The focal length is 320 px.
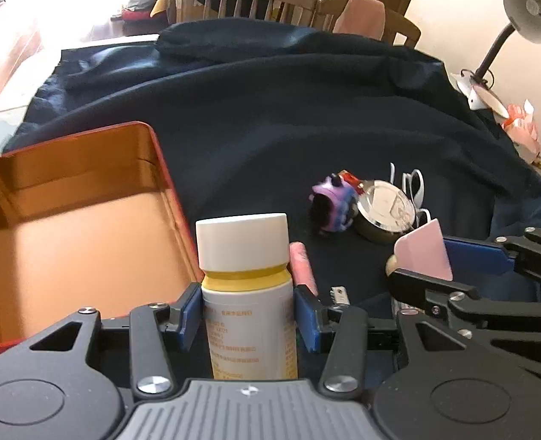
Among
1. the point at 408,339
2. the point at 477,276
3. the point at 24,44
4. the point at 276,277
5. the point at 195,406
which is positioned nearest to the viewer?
the point at 195,406

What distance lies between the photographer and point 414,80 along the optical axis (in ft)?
1.722

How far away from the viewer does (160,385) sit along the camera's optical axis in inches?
2.22

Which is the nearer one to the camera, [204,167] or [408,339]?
[408,339]

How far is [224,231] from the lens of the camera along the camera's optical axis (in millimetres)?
136

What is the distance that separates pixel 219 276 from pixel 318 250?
19.5cm

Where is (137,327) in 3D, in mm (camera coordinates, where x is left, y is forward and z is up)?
(40, 88, -33)

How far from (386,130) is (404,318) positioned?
0.390 m

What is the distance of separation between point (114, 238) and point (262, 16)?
40.67 inches

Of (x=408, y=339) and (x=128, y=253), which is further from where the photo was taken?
(x=128, y=253)

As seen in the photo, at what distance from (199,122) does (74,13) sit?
10.200 feet

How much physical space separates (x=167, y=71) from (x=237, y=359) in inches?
16.97

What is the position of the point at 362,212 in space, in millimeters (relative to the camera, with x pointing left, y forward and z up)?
(-98, 332, 8)

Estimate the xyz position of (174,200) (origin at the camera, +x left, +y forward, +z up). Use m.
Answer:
(0.074, 0.239, 0.015)

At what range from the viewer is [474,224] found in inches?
15.75

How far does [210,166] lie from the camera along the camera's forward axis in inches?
13.26

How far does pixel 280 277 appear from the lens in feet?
0.464

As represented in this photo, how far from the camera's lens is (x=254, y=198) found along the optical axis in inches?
13.15

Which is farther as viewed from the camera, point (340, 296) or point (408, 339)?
point (340, 296)

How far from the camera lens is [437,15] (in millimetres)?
952

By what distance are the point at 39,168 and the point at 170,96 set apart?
0.581 feet

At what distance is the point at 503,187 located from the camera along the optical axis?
437 millimetres

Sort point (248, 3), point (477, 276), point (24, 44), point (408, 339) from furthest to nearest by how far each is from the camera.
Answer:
1. point (24, 44)
2. point (248, 3)
3. point (477, 276)
4. point (408, 339)
